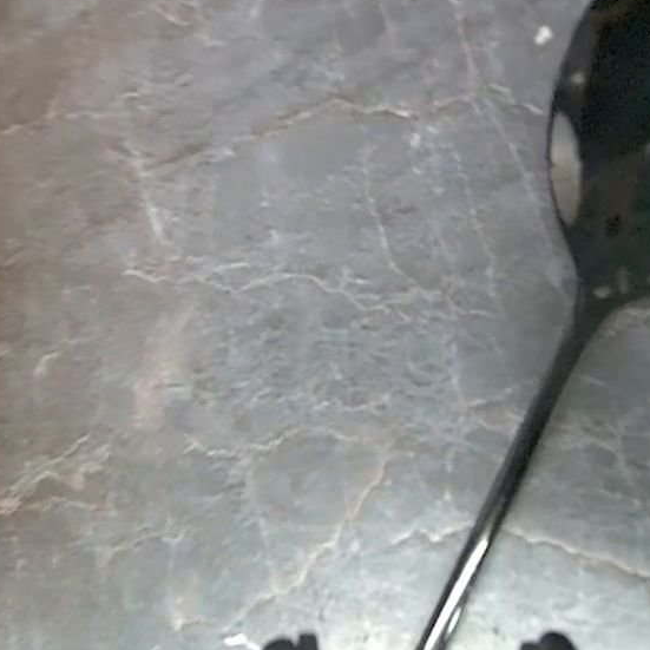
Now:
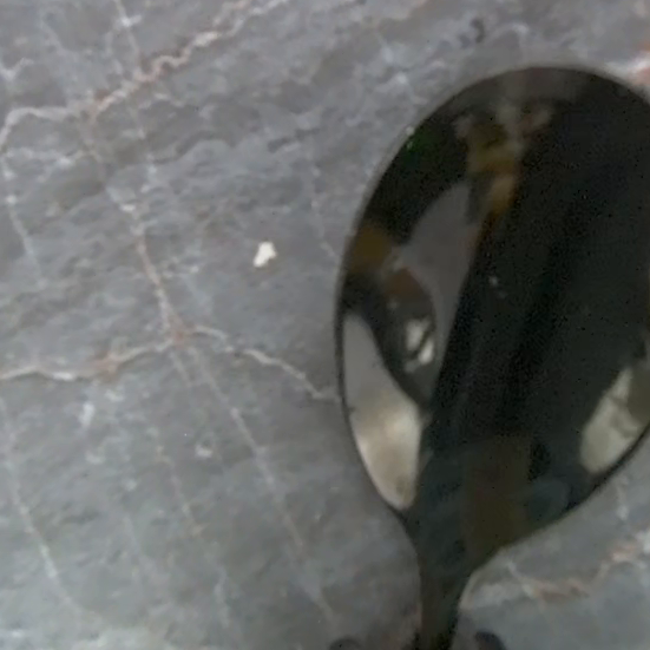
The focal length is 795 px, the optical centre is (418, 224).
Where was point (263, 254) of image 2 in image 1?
[542, 34]
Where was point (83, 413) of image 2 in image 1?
[413, 139]
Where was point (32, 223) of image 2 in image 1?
[392, 11]
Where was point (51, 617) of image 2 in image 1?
[381, 273]
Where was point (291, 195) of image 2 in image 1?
out of view
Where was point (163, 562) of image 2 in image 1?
[455, 246]
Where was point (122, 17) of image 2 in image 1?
out of view
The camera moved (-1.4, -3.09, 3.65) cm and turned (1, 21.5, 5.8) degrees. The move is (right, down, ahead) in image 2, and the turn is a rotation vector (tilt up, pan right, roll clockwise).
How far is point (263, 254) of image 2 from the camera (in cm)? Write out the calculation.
Match in image 1: (542, 34)
Lens distortion: small, but non-square pixels can throw off triangulation
Depth ~ 9.8 cm
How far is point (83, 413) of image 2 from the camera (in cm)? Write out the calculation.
Match in image 1: (413, 139)
Lens distortion: small, but non-square pixels can throw off triangulation
Depth ~ 9.8 cm
